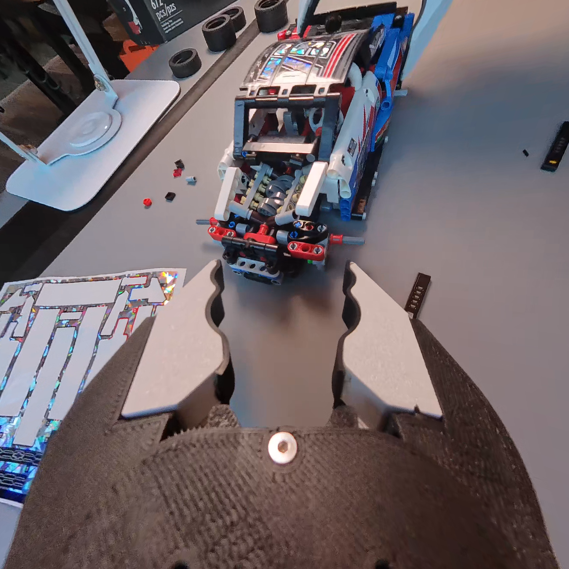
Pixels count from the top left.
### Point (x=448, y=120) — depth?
approximately 20.5 cm

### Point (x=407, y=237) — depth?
approximately 17.0 cm

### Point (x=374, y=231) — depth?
approximately 17.8 cm

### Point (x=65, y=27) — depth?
approximately 142.5 cm

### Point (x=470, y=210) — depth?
approximately 16.8 cm

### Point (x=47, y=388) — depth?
approximately 18.1 cm

